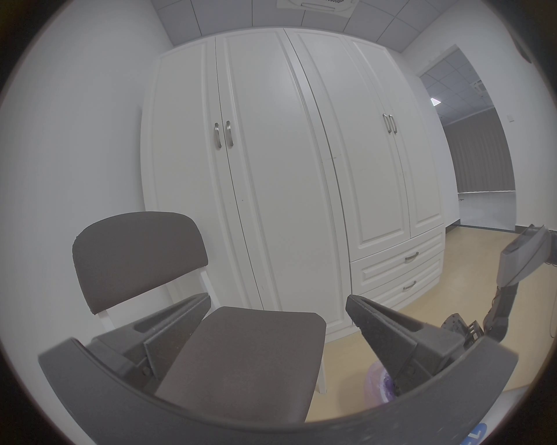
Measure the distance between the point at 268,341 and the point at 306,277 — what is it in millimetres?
328

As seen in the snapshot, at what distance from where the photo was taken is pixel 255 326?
13.72 inches

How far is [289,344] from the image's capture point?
26.9 cm

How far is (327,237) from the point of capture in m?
0.577

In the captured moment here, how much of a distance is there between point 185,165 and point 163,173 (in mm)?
102

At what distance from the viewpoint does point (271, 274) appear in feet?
1.862

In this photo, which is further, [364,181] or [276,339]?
[364,181]

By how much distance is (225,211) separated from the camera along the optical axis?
53.2cm

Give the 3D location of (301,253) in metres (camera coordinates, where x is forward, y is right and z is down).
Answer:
(0.572, 0.091, 0.119)

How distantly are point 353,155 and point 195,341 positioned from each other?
0.845 m

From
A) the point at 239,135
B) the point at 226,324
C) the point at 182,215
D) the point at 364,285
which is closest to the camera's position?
the point at 226,324

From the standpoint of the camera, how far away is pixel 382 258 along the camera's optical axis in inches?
24.14

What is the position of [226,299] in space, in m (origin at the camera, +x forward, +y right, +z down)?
(0.559, -0.212, 0.317)

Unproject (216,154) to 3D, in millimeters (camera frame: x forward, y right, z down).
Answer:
(512, -232, -258)

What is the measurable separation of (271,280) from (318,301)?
233mm

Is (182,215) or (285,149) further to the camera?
(285,149)

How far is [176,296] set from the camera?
0.530 meters

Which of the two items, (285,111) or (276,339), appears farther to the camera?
(285,111)

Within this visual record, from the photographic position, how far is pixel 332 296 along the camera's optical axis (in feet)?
1.978

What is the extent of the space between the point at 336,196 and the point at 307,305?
472 mm

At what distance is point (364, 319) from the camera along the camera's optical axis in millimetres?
68

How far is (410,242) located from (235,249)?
2.808 feet

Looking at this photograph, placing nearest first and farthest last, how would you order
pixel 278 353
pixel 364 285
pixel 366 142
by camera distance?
pixel 278 353, pixel 366 142, pixel 364 285
